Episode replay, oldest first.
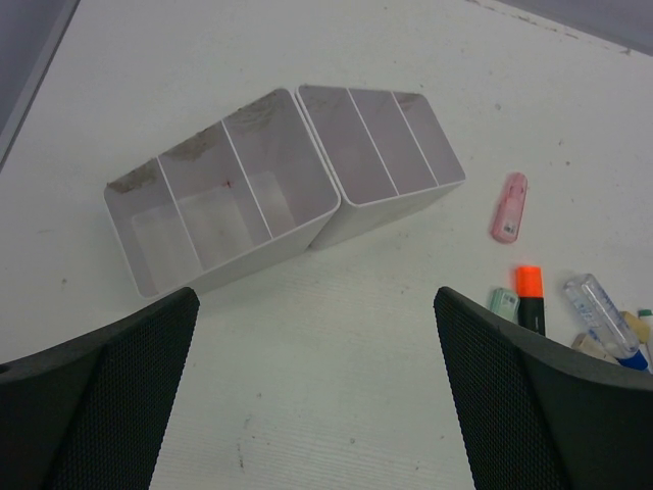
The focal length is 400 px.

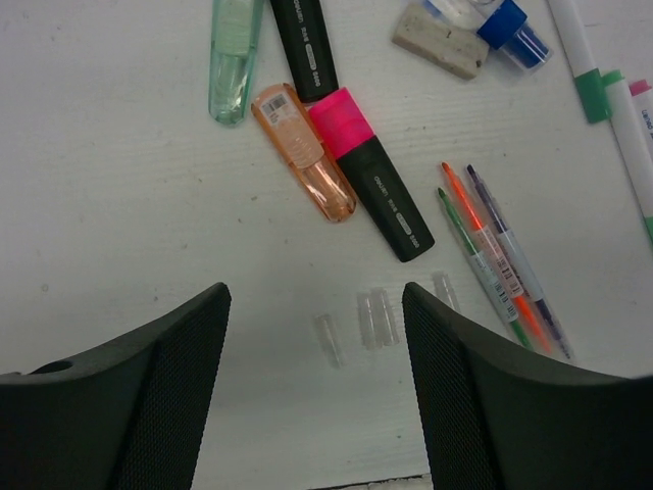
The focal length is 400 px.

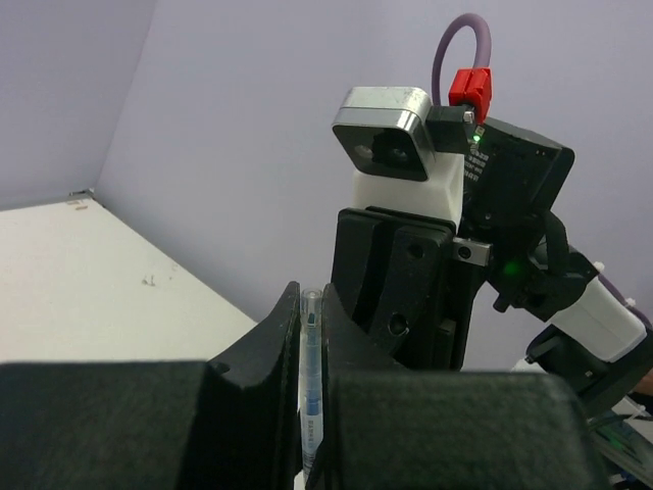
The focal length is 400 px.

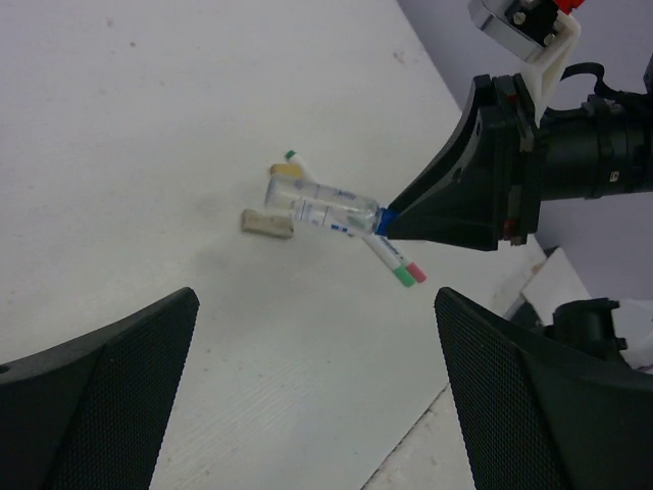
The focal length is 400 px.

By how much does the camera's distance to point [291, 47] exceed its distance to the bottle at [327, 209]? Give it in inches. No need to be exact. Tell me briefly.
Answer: Around 9 in deeper.
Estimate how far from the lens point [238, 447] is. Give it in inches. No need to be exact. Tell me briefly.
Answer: I'd estimate 13 in.
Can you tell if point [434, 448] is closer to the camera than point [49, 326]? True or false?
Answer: false
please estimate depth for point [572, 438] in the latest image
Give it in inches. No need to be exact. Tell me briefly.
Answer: It's roughly 3 in from the lens.
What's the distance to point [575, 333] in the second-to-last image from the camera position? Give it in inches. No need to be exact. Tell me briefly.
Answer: Around 14 in.
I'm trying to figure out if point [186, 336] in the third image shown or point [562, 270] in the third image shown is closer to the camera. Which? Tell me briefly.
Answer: point [562, 270] in the third image shown
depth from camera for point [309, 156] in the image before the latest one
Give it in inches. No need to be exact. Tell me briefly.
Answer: Roughly 29 in.
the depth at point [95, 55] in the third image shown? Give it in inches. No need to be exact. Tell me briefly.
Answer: I'd say 28 in.
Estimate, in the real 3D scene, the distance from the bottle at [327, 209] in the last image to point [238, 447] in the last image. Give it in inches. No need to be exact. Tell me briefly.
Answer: That's roughly 8 in.
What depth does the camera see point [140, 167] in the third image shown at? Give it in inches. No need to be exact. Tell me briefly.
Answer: Estimated at 33 in.
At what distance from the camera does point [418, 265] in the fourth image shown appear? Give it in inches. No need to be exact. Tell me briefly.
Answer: 21 in, roughly.
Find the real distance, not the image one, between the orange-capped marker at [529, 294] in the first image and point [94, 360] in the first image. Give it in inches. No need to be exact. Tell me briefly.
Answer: The distance is about 16 in.
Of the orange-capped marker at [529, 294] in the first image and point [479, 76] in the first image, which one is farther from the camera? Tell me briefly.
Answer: Point [479, 76] in the first image is further.
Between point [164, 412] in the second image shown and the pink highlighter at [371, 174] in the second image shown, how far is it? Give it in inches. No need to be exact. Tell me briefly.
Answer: Looks like 7 in.
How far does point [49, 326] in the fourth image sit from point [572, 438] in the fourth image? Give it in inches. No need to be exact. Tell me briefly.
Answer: Close to 13 in.
